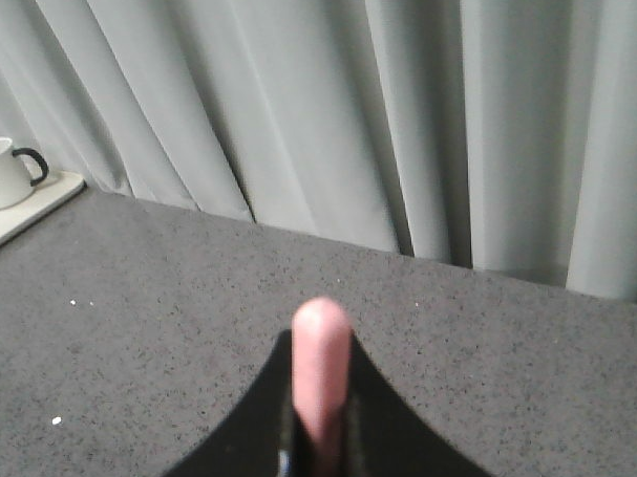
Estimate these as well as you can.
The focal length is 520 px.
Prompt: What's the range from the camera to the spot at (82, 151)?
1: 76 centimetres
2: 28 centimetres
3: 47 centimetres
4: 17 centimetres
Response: 1

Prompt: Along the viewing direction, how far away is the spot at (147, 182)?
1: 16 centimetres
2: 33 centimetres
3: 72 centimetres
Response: 3

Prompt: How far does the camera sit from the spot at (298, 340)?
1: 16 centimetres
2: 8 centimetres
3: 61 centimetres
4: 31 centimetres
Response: 2

